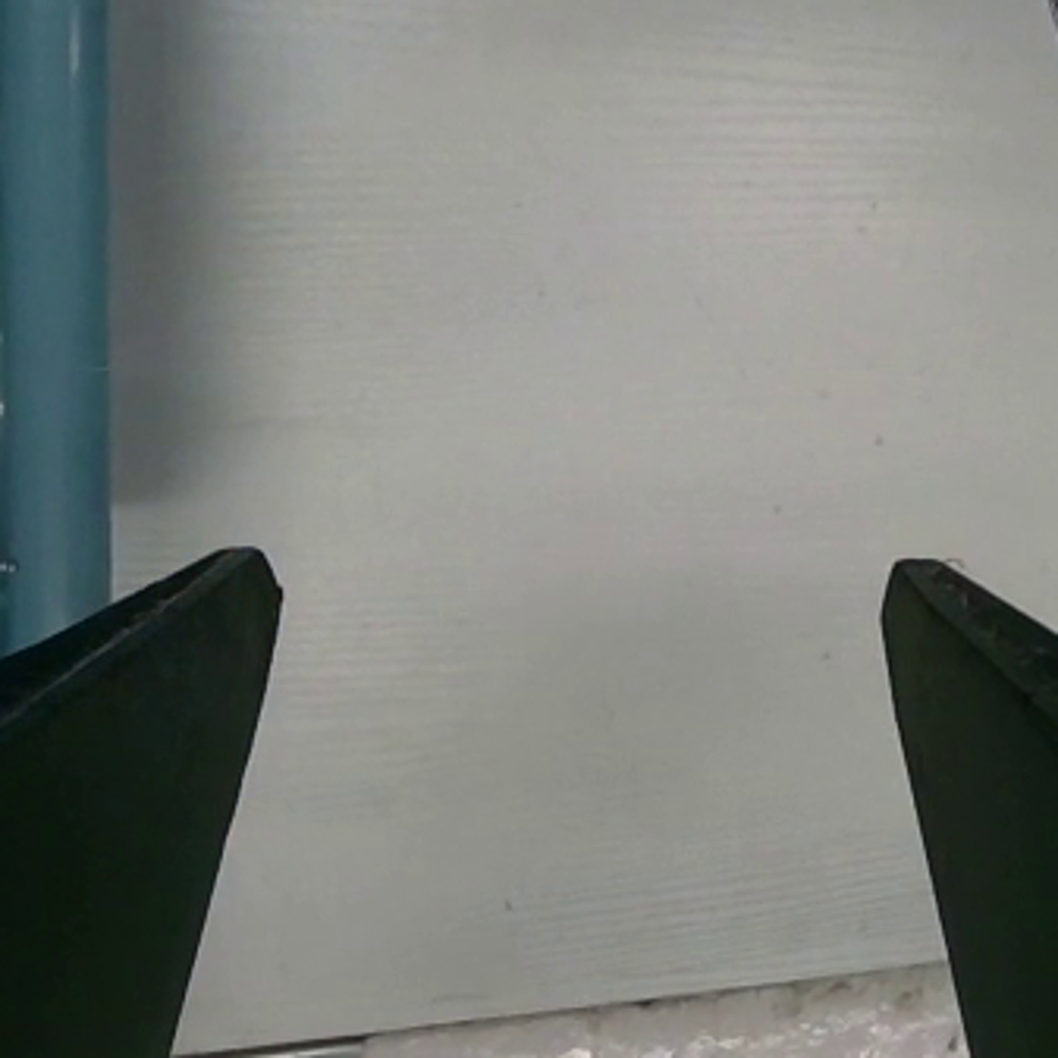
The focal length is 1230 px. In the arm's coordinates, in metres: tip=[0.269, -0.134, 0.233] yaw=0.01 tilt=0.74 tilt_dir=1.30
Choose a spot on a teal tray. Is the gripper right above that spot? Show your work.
Teal tray: at (48, 139)
Going straight down, the gripper lands at: (426, 371)
Gap right in the picture ≈ -0.080 m
Gap up in the picture ≈ 0.059 m
Picture right, in the arm's axes = (cos(yaw), sin(yaw)) = (cos(0.01), sin(0.01)) = (1.000, 0.010)
Picture up, in the arm's axes = (-sin(yaw), cos(yaw)) = (-0.010, 1.000)
Move = gap right × picture right + gap up × picture up = -0.080 × (1.000, 0.010) + 0.059 × (-0.010, 1.000) = (-0.081, 0.058) m
Target = tip + move = (0.269, -0.134) + (-0.081, 0.058) = (0.188, -0.076) m
Length of the move = √((-0.081)² + 0.058²) = 0.100 m
Lined up (within 0.02 m)? 0.100 ≥ 0.02, so no
